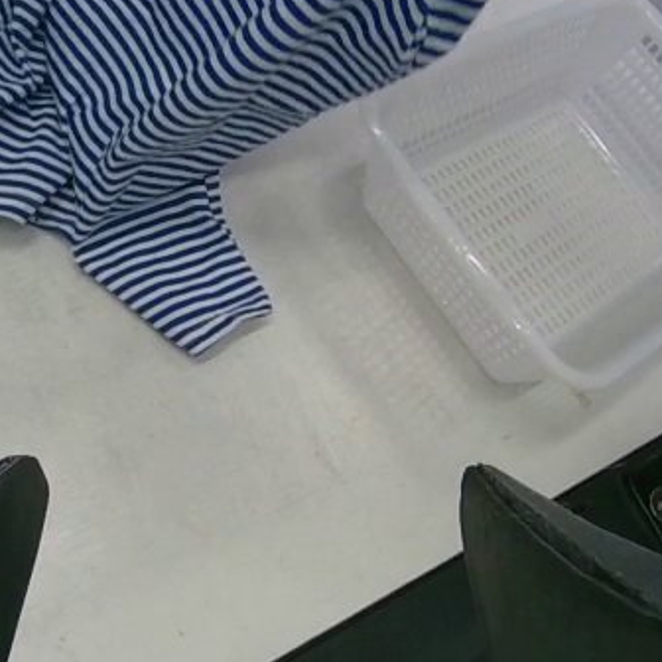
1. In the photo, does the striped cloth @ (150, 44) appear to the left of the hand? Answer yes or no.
yes
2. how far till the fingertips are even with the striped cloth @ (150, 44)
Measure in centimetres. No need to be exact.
~38cm
